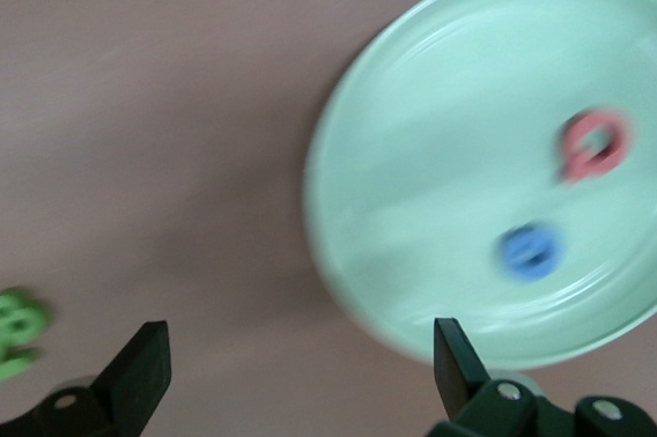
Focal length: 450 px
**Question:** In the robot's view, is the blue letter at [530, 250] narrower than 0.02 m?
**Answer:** no

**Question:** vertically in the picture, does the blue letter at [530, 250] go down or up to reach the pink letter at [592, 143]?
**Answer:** up

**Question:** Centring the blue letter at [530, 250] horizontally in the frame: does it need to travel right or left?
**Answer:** left

